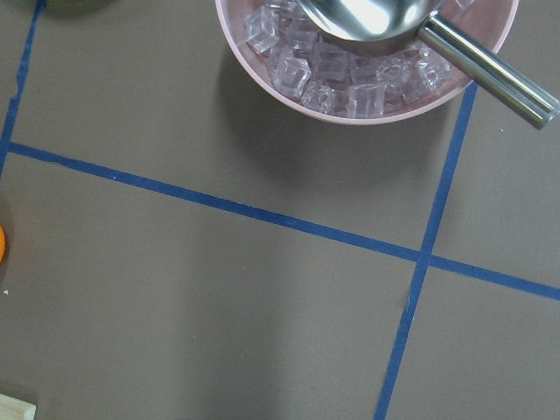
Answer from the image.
What's the as-the-crow-flies distance from the surface at column 497, row 182 to the surface at column 408, row 217?
Approximately 82mm.
Work out how far the surface at column 395, row 383 is from the camera's viewpoint.
Maybe 358mm.
Check whether the distance from the camera to the surface at column 497, row 182 exceeds 220mm.
yes
What's the depth of the surface at column 408, row 217 in this frame?
About 356mm.
Compute the depth of the surface at column 346, row 407 in camera coordinates.
It's about 361mm away.
please estimate depth for the surface at column 82, row 385
I'd say 377mm.
How far does the surface at column 111, row 351 lie from the point of view of this shot?
Roughly 375mm.
How far away from the viewer does the surface at column 234, row 291 sit?
The surface at column 234, row 291 sits about 367mm away.
